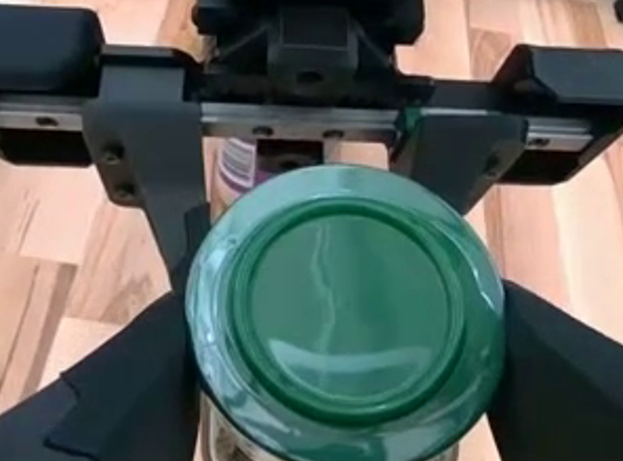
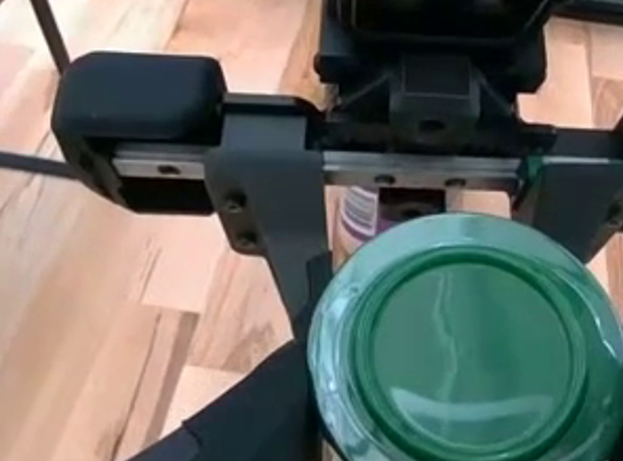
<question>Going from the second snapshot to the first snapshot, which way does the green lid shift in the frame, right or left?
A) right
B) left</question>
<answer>B) left</answer>
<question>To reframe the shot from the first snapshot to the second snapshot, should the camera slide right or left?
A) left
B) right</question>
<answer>A) left</answer>
